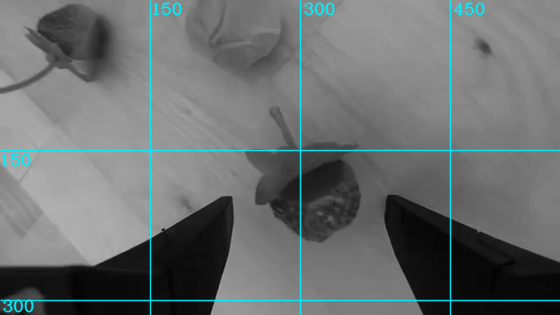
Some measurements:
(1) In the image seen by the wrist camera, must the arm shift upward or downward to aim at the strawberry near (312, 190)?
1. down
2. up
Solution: 2
